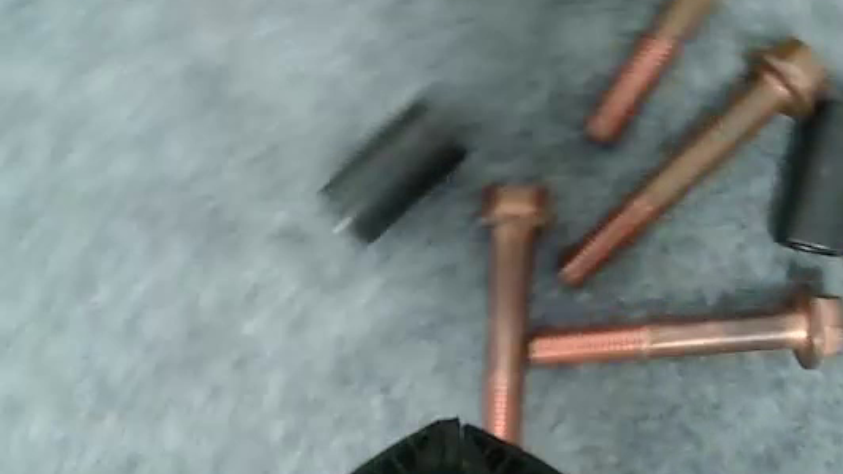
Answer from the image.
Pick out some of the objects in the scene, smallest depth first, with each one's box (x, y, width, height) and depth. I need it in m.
copper bolt: [559, 40, 268, 247], 0.162 m
copper bolt: [482, 185, 69, 259], 0.166 m
black cylindrical tube: [322, 100, 144, 143], 0.166 m

